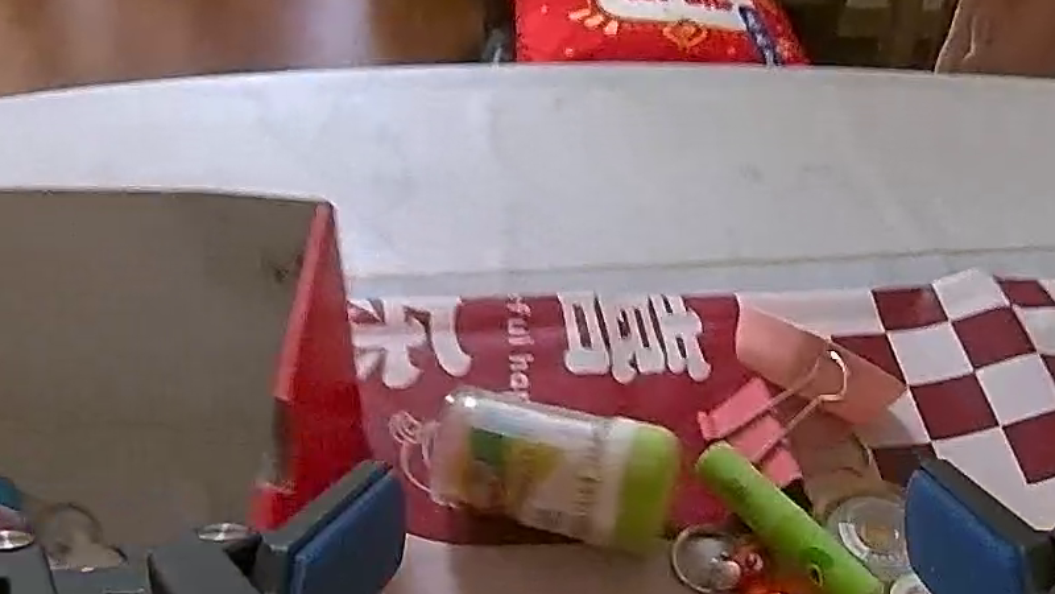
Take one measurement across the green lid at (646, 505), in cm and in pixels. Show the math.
Physical size ≈ 4.4 cm
Edge pixels: (640, 550), (659, 426)
Size in pixels = sqrt((659 - 640)^2 + (550 - 426)^2) = 125 px
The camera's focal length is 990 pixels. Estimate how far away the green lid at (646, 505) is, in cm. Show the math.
Depth = focal length * physical size / size in pixels = 990 * 4.4 / 125 = 34.8 cm
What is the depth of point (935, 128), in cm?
60.4
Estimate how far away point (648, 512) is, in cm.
32.3
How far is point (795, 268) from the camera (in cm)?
48.4
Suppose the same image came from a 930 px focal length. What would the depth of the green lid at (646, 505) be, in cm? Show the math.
Depth = focal length * physical size / size in pixels = 930 * 4.4 / 125 = 32.7 cm
